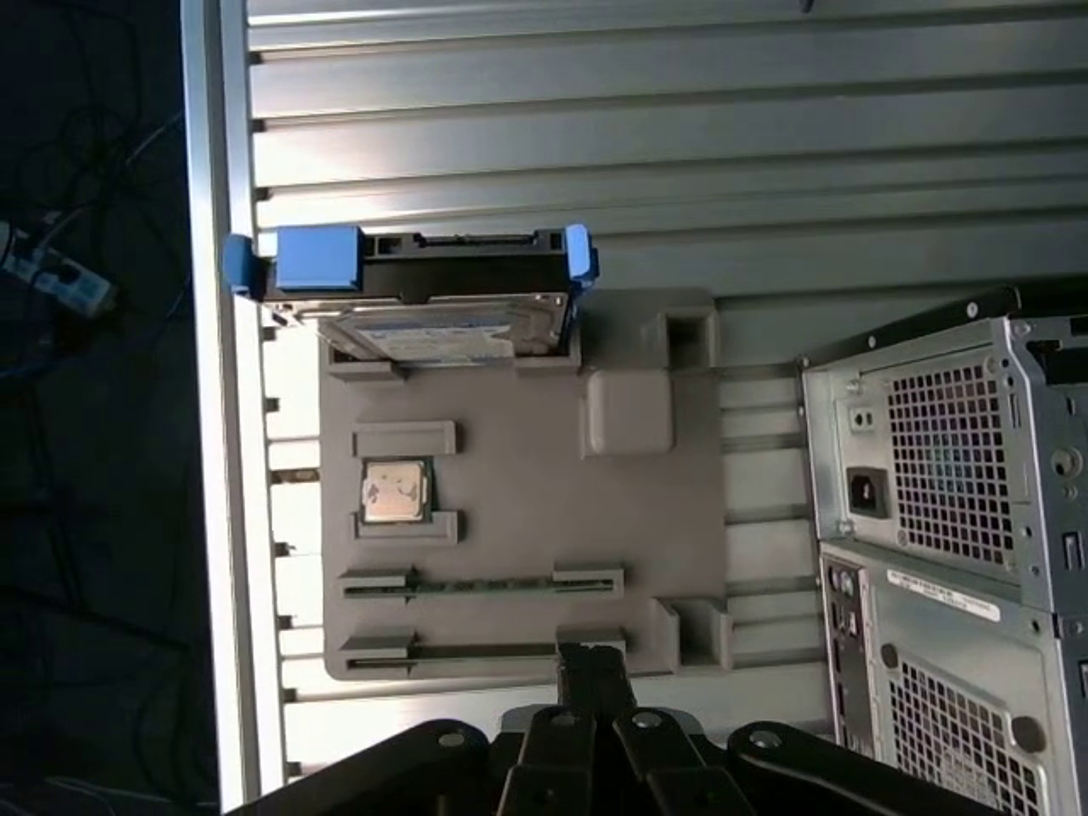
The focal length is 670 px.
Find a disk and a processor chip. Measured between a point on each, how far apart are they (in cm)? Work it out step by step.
Disk: pixel (408, 298), depth ≈ 21.9 cm
Processor chip: pixel (396, 493), depth ≈ 35.3 cm
Offset across the image ≈ 8.6 cm
Depth offset = 35.3 - 21.9 = 13.4 cm
Straight-line distance = √(offset across the image² + depth offset²) = √(8.6² + 13.4²) = 15.9 cm
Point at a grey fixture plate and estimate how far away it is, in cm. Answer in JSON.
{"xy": [510, 509], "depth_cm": 36.4}
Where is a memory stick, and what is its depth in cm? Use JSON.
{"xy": [483, 583], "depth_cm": 35.3}
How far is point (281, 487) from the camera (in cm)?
37.0
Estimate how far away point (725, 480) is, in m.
0.374
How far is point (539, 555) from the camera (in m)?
0.364
